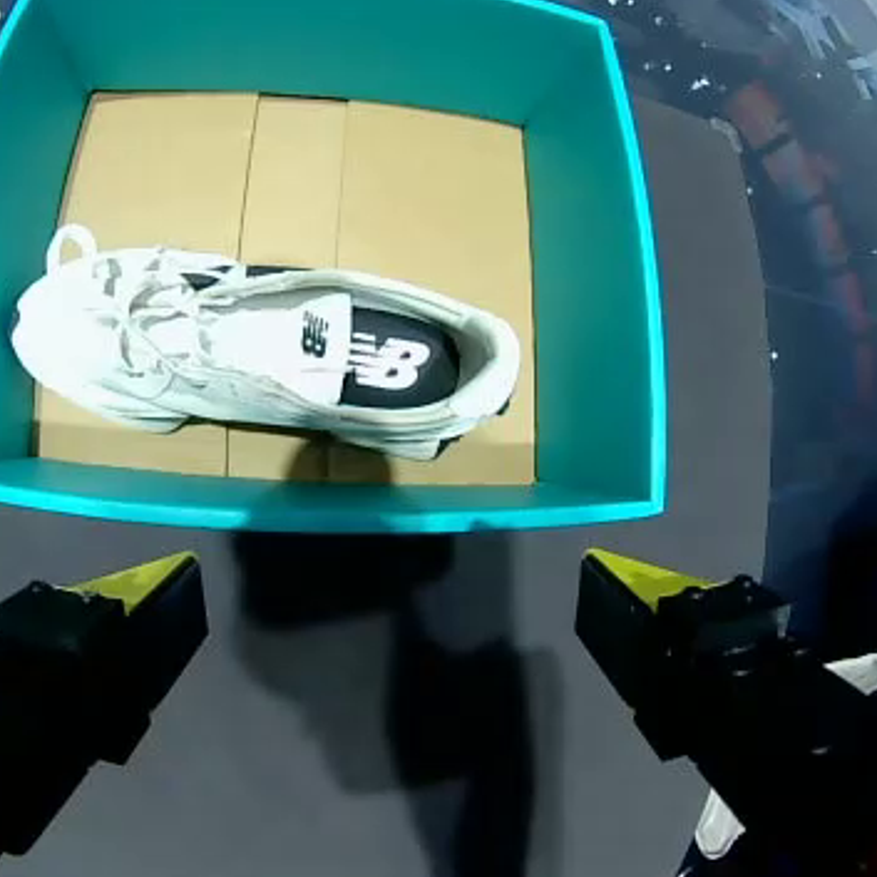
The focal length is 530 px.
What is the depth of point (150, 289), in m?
0.242
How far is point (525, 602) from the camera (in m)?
0.352
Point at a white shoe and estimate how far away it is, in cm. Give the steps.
Pixel: (259, 346)
Opposite edges: (254, 424), (279, 269)
Apparent span = √((279 − 254)² + (424 − 269)²) = 157 px
Physical span ≈ 7.5 cm
Distance = focal length × physical span ÷ apparent span = 530 × 7.5 ÷ 157 = 25.3 cm
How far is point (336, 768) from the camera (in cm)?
31.1
